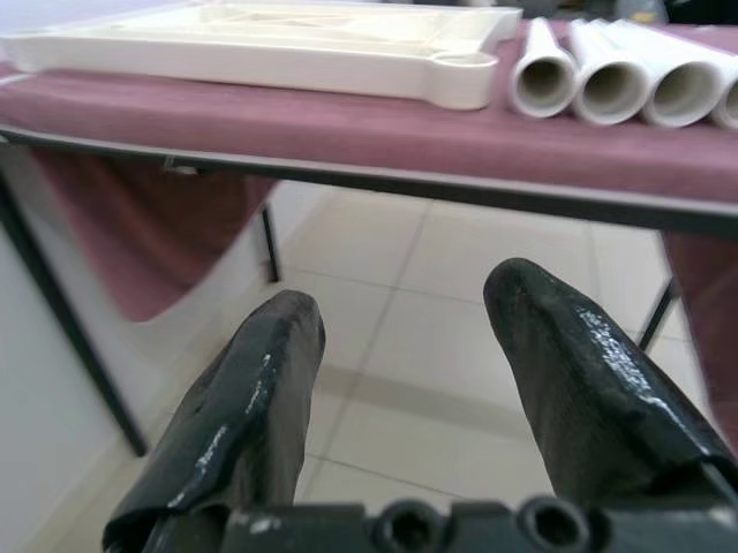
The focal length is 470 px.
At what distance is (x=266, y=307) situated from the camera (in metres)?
0.085

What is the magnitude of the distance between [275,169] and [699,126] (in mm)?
354

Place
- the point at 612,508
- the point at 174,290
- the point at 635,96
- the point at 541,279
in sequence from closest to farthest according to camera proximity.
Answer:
the point at 612,508 → the point at 541,279 → the point at 635,96 → the point at 174,290

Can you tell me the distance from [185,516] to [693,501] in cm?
6.5

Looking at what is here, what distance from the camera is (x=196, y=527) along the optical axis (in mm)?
63

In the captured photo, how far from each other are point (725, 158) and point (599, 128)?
0.089 meters

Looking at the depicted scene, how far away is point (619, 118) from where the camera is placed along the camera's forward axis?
14.62 inches

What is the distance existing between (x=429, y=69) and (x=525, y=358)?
36.1cm

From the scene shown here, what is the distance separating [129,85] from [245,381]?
52.8 cm

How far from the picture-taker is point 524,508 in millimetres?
56

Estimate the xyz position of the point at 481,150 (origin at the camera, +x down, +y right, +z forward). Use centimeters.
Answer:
(-9.4, 8.8, 36.3)

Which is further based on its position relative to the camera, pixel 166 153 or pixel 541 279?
pixel 166 153

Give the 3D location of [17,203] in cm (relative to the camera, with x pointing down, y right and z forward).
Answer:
(-9.5, -49.2, 64.7)

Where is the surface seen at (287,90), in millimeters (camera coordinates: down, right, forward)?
(-177, -80, 454)

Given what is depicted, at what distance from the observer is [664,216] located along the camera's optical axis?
346 millimetres

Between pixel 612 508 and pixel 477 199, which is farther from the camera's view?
pixel 477 199

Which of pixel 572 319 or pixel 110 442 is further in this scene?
pixel 110 442

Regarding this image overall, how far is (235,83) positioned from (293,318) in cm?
45.2

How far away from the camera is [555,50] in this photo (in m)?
0.365

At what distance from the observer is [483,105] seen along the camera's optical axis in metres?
0.403

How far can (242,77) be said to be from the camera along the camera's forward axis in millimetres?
458

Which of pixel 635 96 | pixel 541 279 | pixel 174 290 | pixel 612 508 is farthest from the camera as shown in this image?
pixel 174 290

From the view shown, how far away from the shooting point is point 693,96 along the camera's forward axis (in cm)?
36.9
